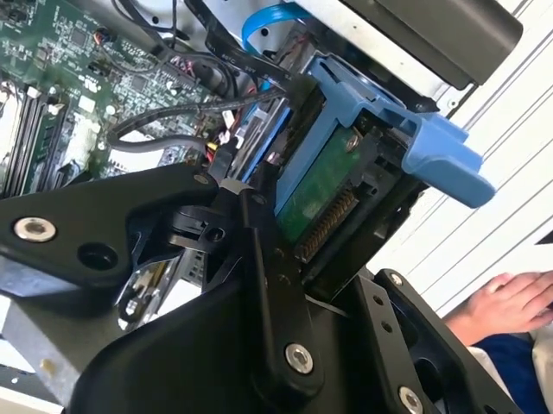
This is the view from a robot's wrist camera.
the point at [528, 94] camera distance	32 cm.
camera-nearest of the blue sleeve @ [501, 354] and the point at [76, 225]	The point at [76, 225].
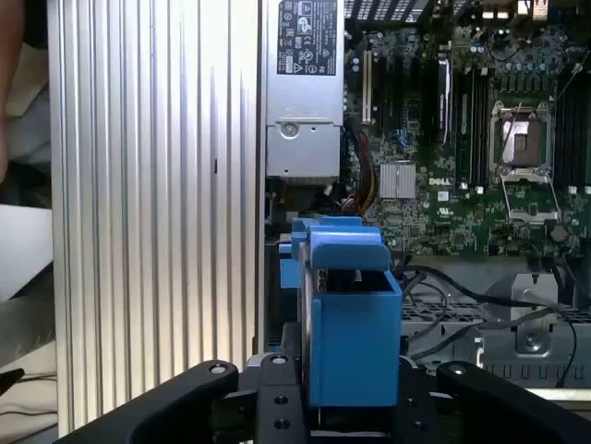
the motherboard @ [443, 139] camera distance	39 cm.
camera-nearest of the point at [365, 80] and the point at [371, 277]	The point at [371, 277].
